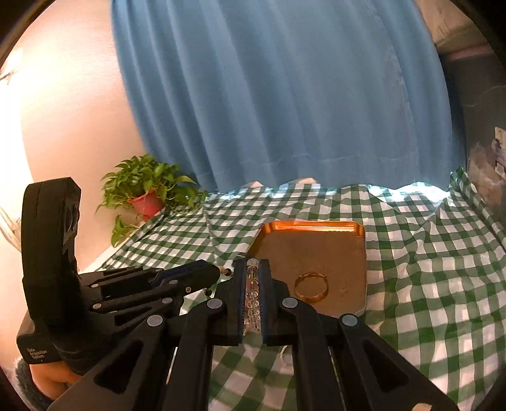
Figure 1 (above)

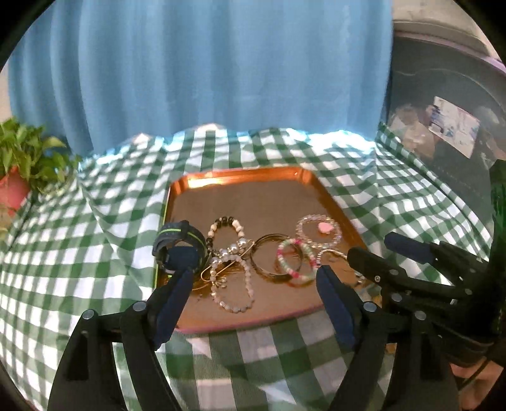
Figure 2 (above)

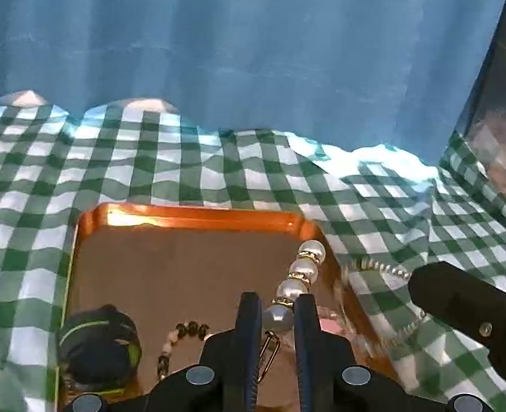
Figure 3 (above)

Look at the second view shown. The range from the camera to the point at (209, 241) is 23.7 cm.
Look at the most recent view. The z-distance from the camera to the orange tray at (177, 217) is 37.7 cm.
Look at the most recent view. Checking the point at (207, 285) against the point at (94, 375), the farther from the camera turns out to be the point at (207, 285).
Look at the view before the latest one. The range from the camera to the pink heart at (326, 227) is 25.5 cm.
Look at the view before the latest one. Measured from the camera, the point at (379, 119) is 44.2 cm away.
